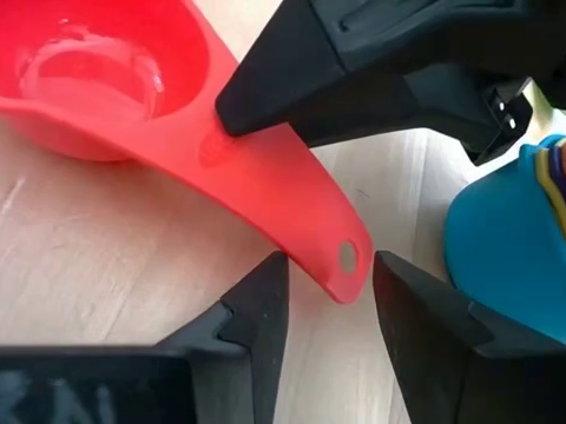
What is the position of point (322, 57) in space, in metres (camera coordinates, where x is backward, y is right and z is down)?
(-0.087, 0.009, -0.036)

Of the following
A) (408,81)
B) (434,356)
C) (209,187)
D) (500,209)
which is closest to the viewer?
(434,356)

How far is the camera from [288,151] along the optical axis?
0.111 meters

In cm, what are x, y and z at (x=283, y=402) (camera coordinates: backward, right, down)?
(-11.2, 0.0, 5.6)

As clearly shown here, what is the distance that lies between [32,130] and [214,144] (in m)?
0.043

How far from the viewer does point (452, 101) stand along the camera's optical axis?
0.115 m

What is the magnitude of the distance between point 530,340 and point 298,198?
6.6cm

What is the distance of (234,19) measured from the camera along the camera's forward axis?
17.0 cm

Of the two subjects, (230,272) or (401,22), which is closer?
(401,22)

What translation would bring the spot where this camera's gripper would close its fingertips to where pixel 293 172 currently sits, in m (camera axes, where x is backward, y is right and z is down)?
(-0.002, -0.012, -0.030)

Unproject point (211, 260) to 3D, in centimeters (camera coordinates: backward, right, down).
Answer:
(-11.9, -2.2, 1.5)

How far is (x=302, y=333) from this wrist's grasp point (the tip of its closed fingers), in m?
0.028

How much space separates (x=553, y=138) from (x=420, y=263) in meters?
0.071

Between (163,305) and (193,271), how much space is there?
1.3 cm

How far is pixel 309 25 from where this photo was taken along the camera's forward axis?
0.089 metres

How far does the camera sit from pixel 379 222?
16.2 cm

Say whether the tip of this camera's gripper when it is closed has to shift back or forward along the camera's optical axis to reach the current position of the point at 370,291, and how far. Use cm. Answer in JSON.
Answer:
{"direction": "forward", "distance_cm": 3.6}

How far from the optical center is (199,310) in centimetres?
11.1

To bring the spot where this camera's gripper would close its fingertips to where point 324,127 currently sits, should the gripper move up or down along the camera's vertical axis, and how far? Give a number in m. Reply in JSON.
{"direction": "up", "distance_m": 0.045}

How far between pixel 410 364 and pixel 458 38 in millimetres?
72

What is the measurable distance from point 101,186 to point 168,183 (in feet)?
0.063

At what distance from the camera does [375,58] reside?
8.1 cm

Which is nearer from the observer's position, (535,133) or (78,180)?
(78,180)

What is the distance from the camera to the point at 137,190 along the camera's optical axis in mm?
117

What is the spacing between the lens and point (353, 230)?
11.9 cm

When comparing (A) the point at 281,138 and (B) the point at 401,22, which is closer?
(B) the point at 401,22

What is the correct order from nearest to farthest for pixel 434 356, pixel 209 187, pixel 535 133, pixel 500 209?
pixel 434 356
pixel 209 187
pixel 500 209
pixel 535 133
